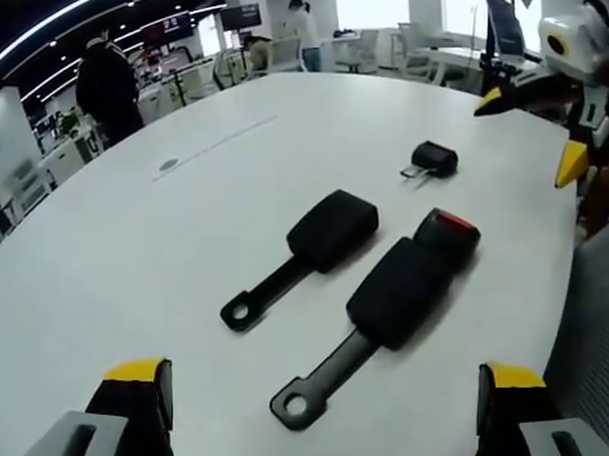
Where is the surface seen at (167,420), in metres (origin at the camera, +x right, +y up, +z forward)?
(-0.049, -0.066, 0.069)

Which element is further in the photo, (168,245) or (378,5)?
(378,5)

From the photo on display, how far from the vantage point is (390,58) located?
2.904 meters

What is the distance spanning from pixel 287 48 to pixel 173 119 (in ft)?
7.440

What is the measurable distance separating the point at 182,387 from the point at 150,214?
261 millimetres

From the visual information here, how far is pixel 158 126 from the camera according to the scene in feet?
2.352

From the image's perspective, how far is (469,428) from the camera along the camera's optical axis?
0.115m

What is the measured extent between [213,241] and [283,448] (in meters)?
0.214

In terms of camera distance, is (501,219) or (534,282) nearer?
(534,282)

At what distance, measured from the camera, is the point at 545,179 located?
273 mm

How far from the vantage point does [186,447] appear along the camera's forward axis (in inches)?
5.26

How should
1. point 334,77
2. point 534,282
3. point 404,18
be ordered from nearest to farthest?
point 534,282
point 334,77
point 404,18

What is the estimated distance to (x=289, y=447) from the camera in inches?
5.20

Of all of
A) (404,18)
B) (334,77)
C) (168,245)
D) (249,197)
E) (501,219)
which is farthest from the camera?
(404,18)

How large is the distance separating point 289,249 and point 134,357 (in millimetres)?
178

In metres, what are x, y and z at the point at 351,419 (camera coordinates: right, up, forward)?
(0.028, -0.121, 0.141)

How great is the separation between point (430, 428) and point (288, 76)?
3.368 ft

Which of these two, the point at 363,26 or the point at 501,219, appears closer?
the point at 501,219

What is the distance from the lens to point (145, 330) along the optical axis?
21.2 centimetres

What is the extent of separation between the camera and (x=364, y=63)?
319.1cm

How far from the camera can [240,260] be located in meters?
0.257

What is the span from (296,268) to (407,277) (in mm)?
98

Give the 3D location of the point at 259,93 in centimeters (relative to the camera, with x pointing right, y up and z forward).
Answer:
(-13.7, 40.1, 74.1)
